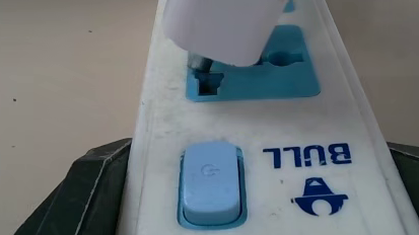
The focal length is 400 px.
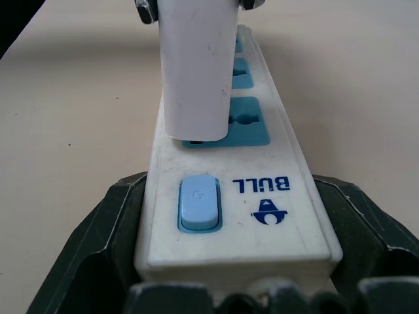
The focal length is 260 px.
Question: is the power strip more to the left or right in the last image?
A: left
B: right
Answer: B

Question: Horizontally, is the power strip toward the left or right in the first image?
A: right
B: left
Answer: A

